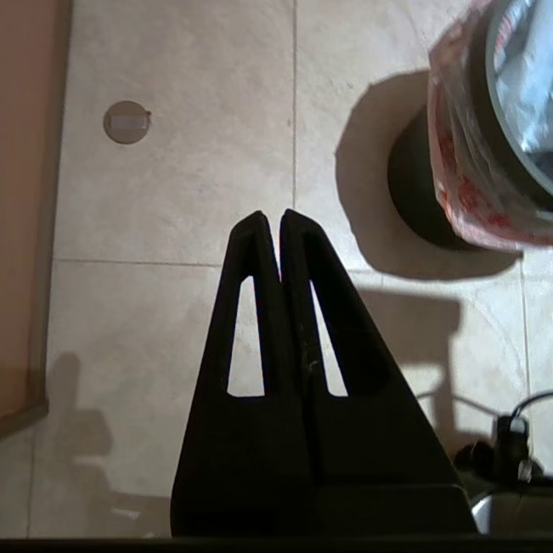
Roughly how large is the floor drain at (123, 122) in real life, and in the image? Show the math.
Actual size ≈ 6.0 cm
Endpoints: (104, 122), (149, 122)
Apparent size = 149 − 104 = 45 px
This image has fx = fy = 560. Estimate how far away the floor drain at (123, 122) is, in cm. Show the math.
Depth = focal length × actual size / apparent size = 560 × 6.0 / 45 = 74.7 cm
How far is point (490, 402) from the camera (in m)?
0.699
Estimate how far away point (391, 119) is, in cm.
74.7
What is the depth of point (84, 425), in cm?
66.4
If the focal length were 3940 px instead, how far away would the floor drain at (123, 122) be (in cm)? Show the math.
Depth = focal length × actual size / apparent size = 3940 × 6.0 / 45 = 525.3 cm
